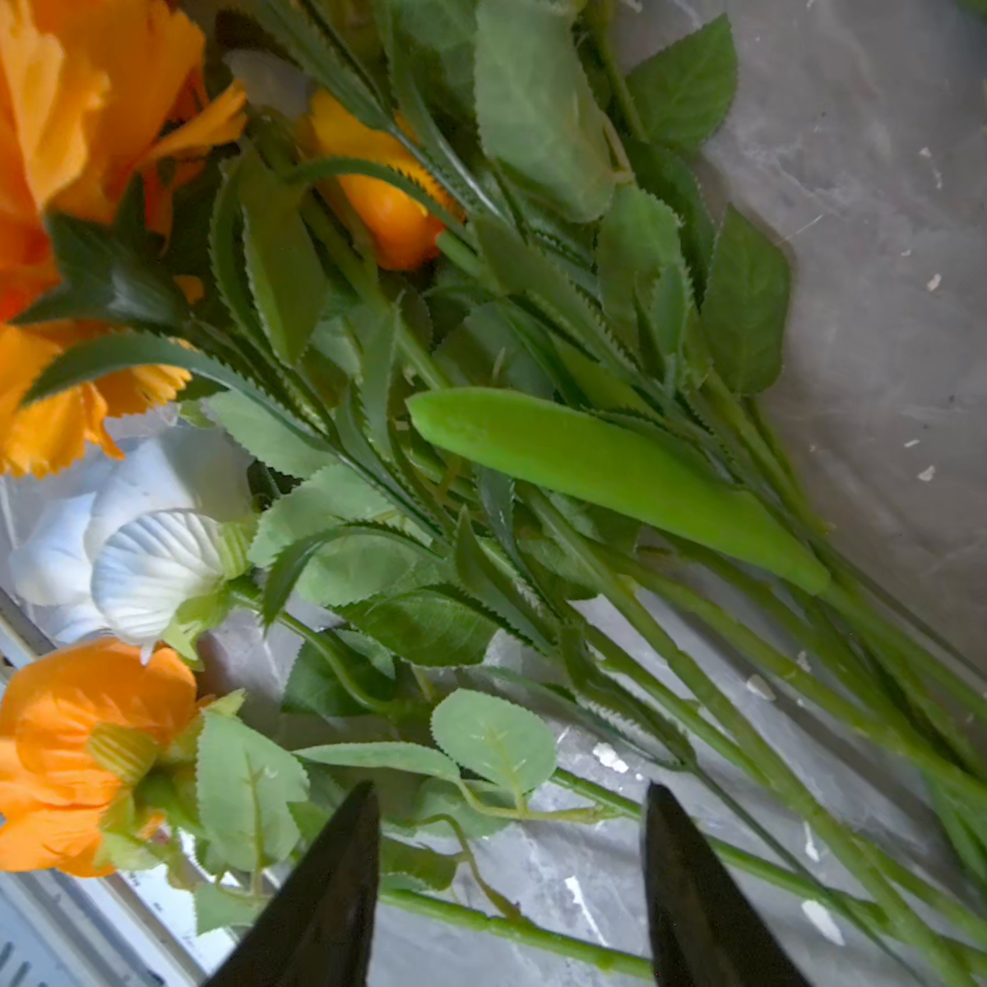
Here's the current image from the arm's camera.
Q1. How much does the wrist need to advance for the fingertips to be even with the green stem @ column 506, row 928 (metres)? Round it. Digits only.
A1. 0.05

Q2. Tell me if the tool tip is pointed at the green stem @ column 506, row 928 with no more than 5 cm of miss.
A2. Nope

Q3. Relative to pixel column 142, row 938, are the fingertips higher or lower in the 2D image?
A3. Higher

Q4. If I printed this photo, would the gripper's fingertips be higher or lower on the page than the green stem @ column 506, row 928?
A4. Higher

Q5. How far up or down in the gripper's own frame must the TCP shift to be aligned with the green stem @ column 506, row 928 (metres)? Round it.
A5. 0.12 down

